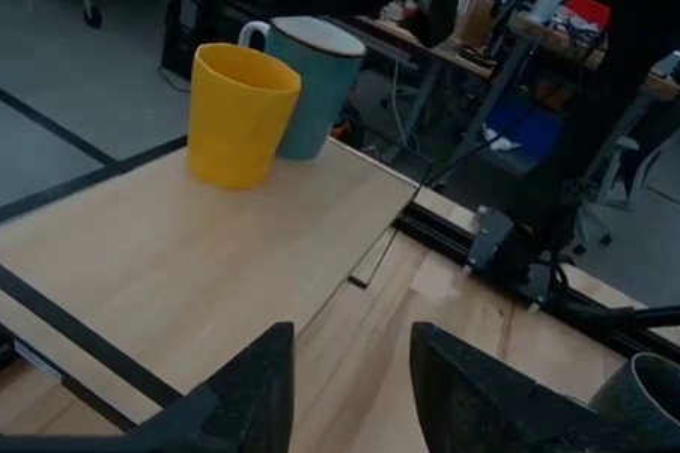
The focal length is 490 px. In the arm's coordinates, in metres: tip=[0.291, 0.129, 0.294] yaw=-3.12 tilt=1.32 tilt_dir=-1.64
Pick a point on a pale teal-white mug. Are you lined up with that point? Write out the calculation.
Pale teal-white mug: at (306, 41)
Where the gripper would land if it went straight down: below the picture
Offset right in the picture ≈ -0.015 m
Offset up in the picture ≈ 0.379 m
Picture right, in the arm's axes = (cos(yaw), sin(yaw)) = (cos(-3.12), sin(-3.12)) = (-1.000, -0.022)
Picture up, in the arm's axes = (-sin(yaw), cos(yaw)) = (0.022, -1.000)
Move = offset right × picture right + offset up × picture up = -0.015 × (-1.000, -0.022) + 0.379 × (0.022, -1.000) = (0.023, -0.379) m
Goal = tip + move = (0.291, 0.129) + (0.023, -0.379) = (0.314, -0.250) m
Length of the move = √(0.023² + (-0.379)²) = 0.380 m
Lined up (within 0.02 m)? 0.380 ≥ 0.02, so no
